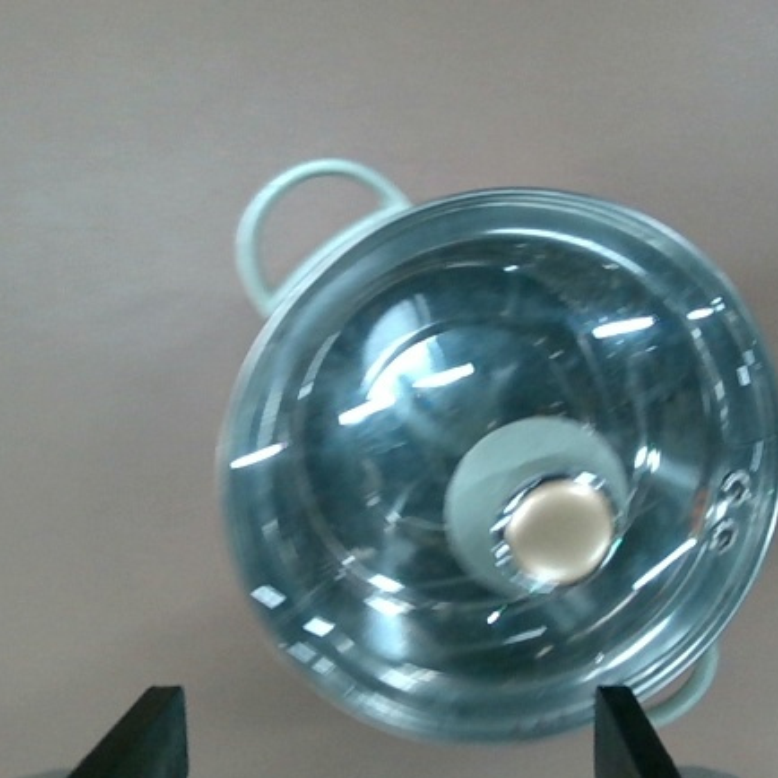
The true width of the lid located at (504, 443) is 23 centimetres.
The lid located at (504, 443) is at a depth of 25 centimetres.
